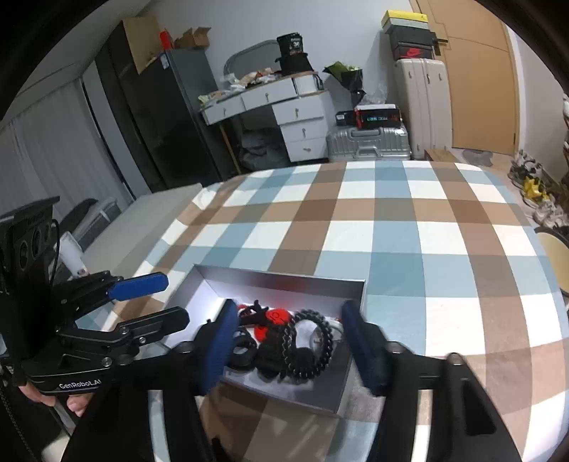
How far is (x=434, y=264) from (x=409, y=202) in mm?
129

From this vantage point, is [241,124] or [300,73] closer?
[300,73]

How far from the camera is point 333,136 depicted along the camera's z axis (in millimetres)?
1081

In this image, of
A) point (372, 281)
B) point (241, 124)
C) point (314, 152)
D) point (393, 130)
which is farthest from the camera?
point (241, 124)

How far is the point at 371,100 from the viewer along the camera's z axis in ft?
3.68

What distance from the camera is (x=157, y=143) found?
174.5 cm

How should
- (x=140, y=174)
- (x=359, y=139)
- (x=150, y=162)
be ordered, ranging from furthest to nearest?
(x=140, y=174)
(x=150, y=162)
(x=359, y=139)

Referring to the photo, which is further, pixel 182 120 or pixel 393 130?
pixel 182 120

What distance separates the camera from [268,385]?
0.543 feet

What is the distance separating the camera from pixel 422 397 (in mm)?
120

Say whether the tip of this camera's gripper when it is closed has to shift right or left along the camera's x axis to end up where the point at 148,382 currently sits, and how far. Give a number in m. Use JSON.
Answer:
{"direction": "left", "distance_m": 0.056}

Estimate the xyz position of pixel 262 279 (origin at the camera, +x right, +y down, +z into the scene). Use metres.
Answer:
(-0.025, 0.029, 0.194)

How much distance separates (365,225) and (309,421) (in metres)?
0.25

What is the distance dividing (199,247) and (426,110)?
1.34 meters

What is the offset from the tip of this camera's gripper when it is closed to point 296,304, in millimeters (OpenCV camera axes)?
(4, 19, 76)

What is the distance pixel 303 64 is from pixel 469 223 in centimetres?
142.1

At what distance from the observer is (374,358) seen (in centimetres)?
7.1

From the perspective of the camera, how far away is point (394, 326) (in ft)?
0.58

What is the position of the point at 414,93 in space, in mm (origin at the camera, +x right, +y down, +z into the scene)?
(697, -863, 861)

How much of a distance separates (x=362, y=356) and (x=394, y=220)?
247mm

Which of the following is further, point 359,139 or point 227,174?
point 227,174

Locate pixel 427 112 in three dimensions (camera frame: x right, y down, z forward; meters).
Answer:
(0.787, -0.781, 0.906)

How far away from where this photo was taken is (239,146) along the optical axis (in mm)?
1798

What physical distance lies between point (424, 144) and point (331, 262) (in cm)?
127.0

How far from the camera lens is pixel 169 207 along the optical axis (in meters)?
0.46

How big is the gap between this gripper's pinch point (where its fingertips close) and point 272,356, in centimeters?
4.9

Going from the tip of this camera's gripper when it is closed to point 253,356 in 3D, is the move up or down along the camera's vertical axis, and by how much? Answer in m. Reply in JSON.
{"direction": "down", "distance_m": 0.055}
